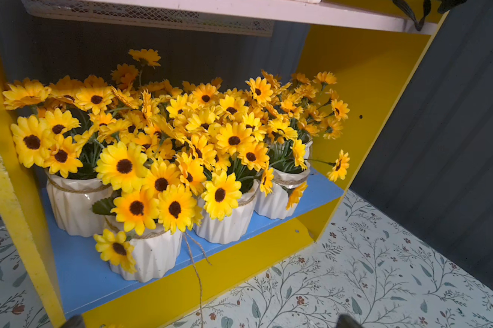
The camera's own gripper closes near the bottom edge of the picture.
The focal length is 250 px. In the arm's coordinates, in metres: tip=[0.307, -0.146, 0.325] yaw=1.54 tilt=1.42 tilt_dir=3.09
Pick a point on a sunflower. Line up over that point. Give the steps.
Sunflower: at (120, 168)
Going straight down, the gripper lands: below the image
Error right in the image ≈ -0.067 m
Error up in the image ≈ 0.116 m
Image right, in the arm's axes = (cos(yaw), sin(yaw)) = (cos(1.54), sin(1.54)) = (0.031, 1.000)
Image up, in the arm's axes = (-sin(yaw), cos(yaw)) = (-1.000, 0.031)
Move = error right · image right + error up · image up = -0.067 · (0.031, 1.000) + 0.116 · (-1.000, 0.031) = (-0.118, -0.063) m
Target = tip + move = (0.307, -0.146) + (-0.118, -0.063) = (0.189, -0.209) m
Length of the move = √((-0.118)² + (-0.063)²) = 0.134 m
Lined up before the move (within 0.02 m)? 0.134 ≥ 0.02, so no
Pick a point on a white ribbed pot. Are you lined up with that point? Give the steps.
White ribbed pot: at (270, 207)
Going straight down, the gripper lands: below the image
Error right in the image ≈ 0.112 m
Error up in the image ≈ 0.246 m
Image right, in the arm's axes = (cos(yaw), sin(yaw)) = (cos(1.54), sin(1.54)) = (0.031, 1.000)
Image up, in the arm's axes = (-sin(yaw), cos(yaw)) = (-1.000, 0.031)
Move = error right · image right + error up · image up = 0.112 · (0.031, 1.000) + 0.246 · (-1.000, 0.031) = (-0.243, 0.120) m
Target = tip + move = (0.307, -0.146) + (-0.243, 0.120) = (0.064, -0.026) m
Length of the move = √((-0.243)² + 0.120²) = 0.271 m
Lined up (within 0.02 m)? 0.271 ≥ 0.02, so no
